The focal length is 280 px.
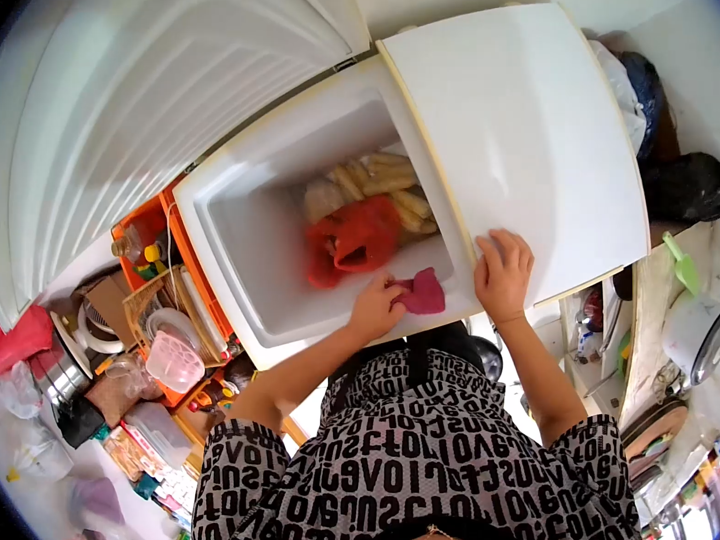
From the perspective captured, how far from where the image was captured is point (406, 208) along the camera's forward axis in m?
0.974

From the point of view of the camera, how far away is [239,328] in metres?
0.655

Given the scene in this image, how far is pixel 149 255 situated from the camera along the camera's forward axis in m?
0.567

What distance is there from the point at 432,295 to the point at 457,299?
0.153 ft

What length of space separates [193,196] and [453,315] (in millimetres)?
641

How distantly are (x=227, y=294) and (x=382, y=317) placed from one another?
39.0cm

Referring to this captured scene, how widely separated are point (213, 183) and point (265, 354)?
0.430 meters

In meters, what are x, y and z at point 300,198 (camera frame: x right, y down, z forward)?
(-0.218, -0.261, 1.001)

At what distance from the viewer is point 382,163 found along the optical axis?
1.050 meters

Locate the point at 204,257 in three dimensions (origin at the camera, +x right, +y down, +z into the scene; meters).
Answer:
(-0.376, -0.029, 0.613)

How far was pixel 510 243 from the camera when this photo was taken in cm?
37.2

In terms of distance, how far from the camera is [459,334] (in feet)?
2.062

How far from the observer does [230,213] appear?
67.8 centimetres

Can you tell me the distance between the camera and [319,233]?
0.838 m

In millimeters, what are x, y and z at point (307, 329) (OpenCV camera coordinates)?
(-121, 135, 631)

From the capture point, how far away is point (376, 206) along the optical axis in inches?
36.73
